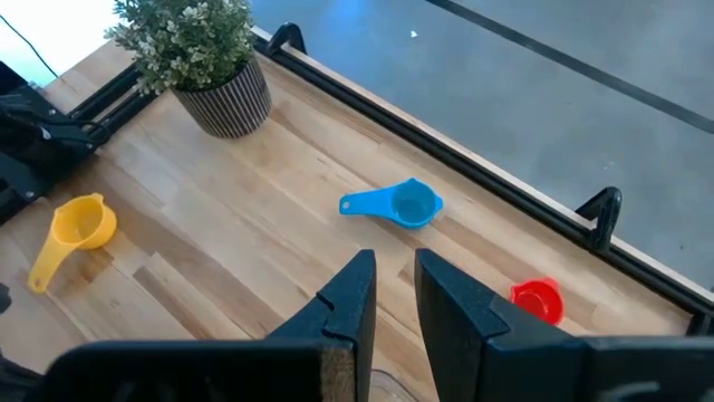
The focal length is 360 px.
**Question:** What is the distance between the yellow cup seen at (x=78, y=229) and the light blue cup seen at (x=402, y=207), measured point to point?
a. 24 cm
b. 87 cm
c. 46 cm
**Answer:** c. 46 cm

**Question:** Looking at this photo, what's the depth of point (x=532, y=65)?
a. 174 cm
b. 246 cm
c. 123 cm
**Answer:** a. 174 cm

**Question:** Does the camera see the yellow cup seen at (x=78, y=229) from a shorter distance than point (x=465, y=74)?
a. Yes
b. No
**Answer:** a. Yes

